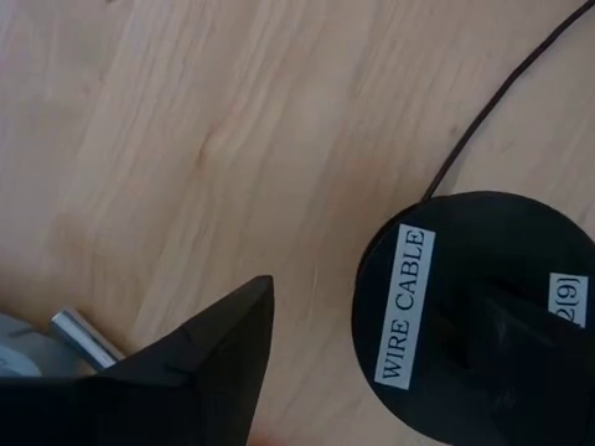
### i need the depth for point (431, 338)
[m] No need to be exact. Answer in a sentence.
The camera is separated from point (431, 338) by 0.10 m.

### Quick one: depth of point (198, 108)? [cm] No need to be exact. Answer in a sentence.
In camera coordinates, point (198, 108) has a depth of 15 cm.

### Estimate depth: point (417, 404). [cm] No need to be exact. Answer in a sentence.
The z-distance from the camera to point (417, 404) is 10 cm.

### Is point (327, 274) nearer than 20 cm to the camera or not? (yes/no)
yes

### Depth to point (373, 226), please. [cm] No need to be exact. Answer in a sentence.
Point (373, 226) is at a depth of 14 cm.

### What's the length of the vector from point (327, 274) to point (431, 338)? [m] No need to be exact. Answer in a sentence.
A straight line from point (327, 274) to point (431, 338) would be 0.05 m long.

